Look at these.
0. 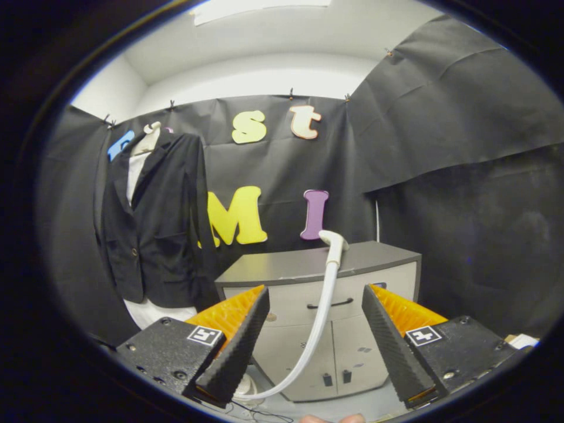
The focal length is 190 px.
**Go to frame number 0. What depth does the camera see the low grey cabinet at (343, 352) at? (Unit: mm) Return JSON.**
{"value_mm": 375}

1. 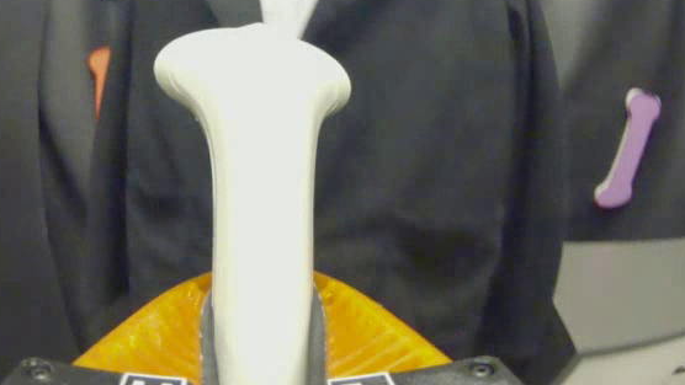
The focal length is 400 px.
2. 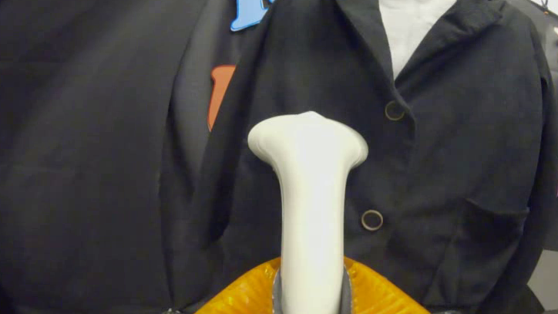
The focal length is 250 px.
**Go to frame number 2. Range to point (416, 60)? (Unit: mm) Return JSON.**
{"value_mm": 205}

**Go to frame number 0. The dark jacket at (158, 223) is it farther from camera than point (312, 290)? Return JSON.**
{"value": true}

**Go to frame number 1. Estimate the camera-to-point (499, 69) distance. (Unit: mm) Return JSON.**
{"value_mm": 308}

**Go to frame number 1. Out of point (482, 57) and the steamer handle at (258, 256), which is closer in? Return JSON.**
{"value": "steamer handle at (258, 256)"}

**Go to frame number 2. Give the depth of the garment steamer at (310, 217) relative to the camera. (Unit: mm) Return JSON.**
{"value_mm": 121}

